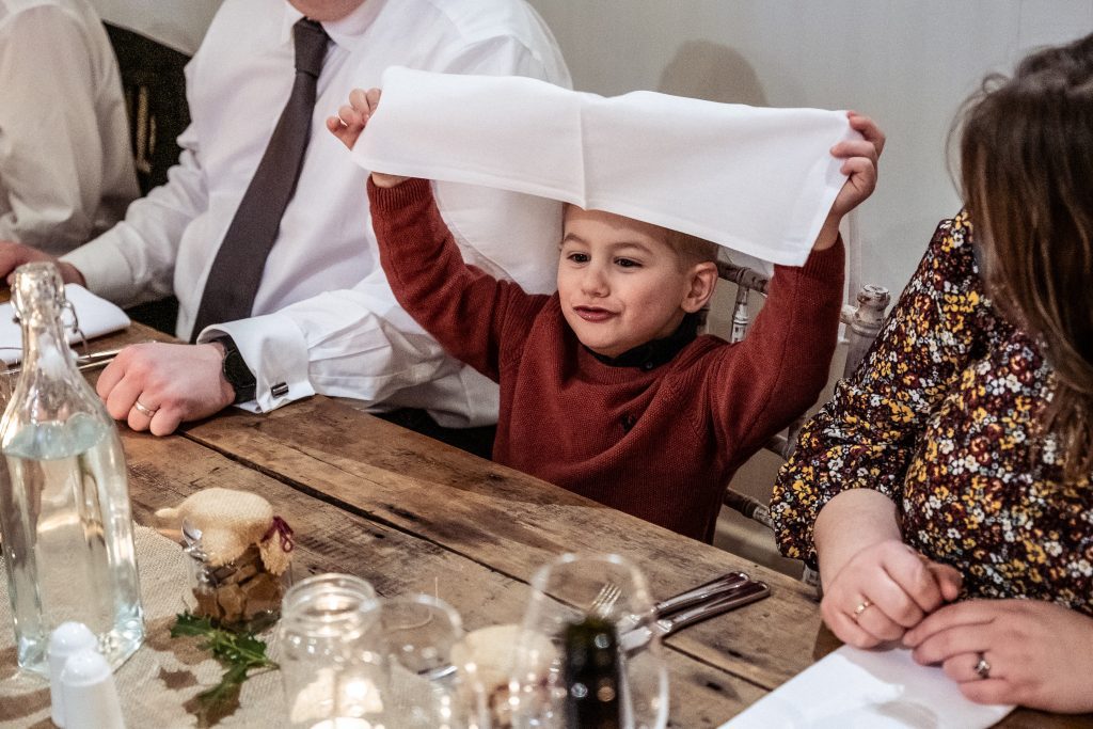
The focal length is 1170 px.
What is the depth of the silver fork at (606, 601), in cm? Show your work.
Edge pixels: (612, 582), (597, 614)
Real span across the line of sight ≈ 2.3 cm
Apparent span = √((612 − 597)² + (614 − 582)²) = 35 px
Distance = focal length × real span / apparent span = 1170 × 2.3 / 35 = 76.9 cm
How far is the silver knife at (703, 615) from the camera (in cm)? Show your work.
Edge pixels: (620, 647), (769, 587)
Real span across the line of sight ≈ 13.8 cm
Apparent span = √((769 − 620)² + (647 − 587)²) = 161 px
Distance = focal length × real span / apparent span = 1170 × 13.8 / 161 = 100.3 cm
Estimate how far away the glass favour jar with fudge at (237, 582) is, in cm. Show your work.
Edge pixels: (275, 516), (275, 623)
Real span across the line of sight ≈ 8.8 cm
Apparent span = 623 − 516 = 107 px
Distance = focal length × real span / apparent span = 1170 × 8.8 / 107 = 96.2 cm
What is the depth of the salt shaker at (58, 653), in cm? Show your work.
Edge pixels: (89, 629), (52, 720)
Real span across the line of sight ≈ 6.8 cm
Apparent span = √((89 − 52)² + (720 − 629)²) = 98 px
Distance = focal length × real span / apparent span = 1170 × 6.8 / 98 = 81.2 cm
